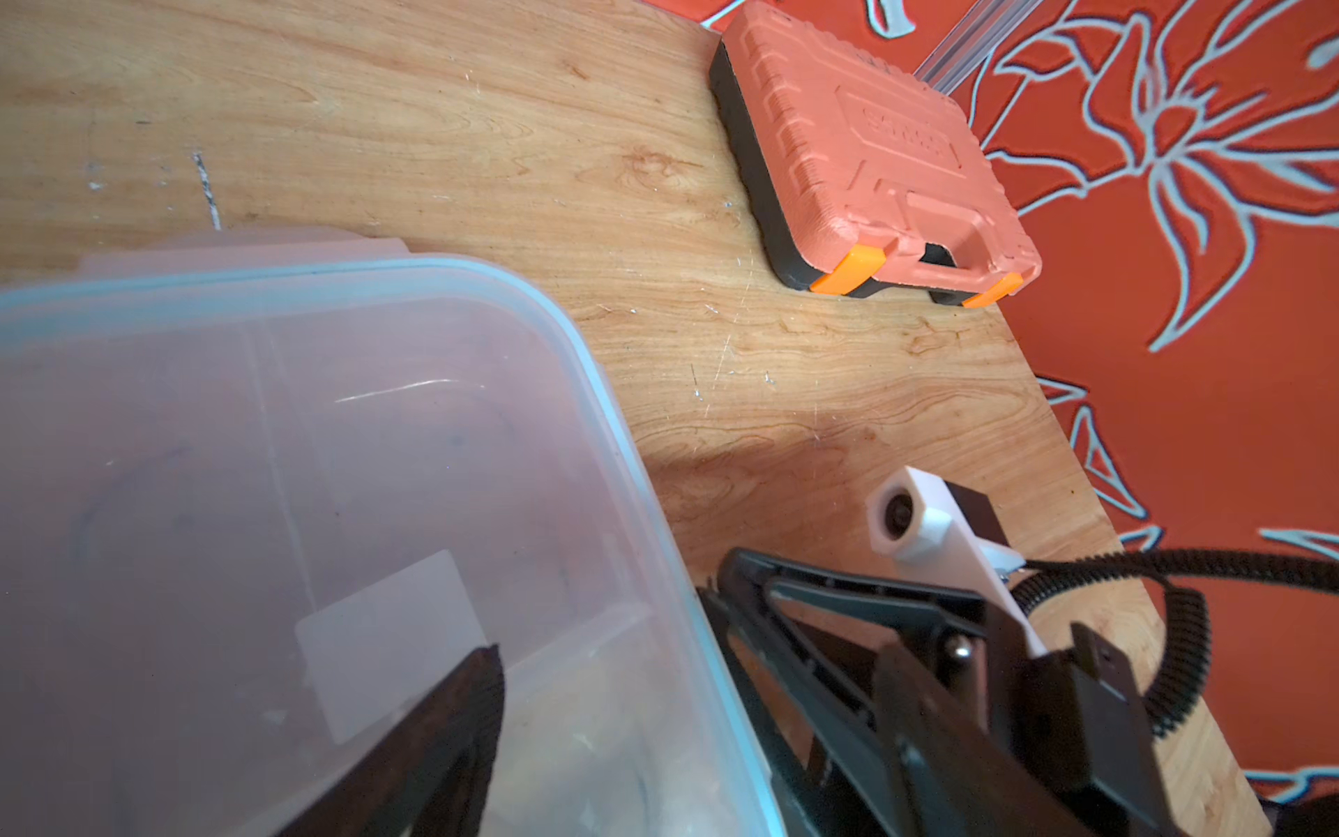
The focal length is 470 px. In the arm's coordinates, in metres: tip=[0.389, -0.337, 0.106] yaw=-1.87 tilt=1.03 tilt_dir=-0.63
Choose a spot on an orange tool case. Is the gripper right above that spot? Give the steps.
Orange tool case: pixel (876, 193)
Going straight down, the gripper lands at: (556, 667)
Error right in the picture ≈ 0.156 m
Error up in the picture ≈ 0.246 m
Picture right, in the arm's axes = (cos(yaw), sin(yaw)) = (cos(-1.87), sin(-1.87)) = (-0.295, -0.956)
Picture up, in the arm's axes = (-sin(yaw), cos(yaw)) = (0.956, -0.295)
Move = error right × picture right + error up × picture up = 0.156 × (-0.295, -0.956) + 0.246 × (0.956, -0.295) = (0.189, -0.222) m
Target = tip + move = (0.389, -0.337) + (0.189, -0.222) = (0.578, -0.559) m
Length of the move = √(0.189² + (-0.222)²) = 0.292 m
Lined up (within 0.02 m)? 0.292 ≥ 0.02, so no
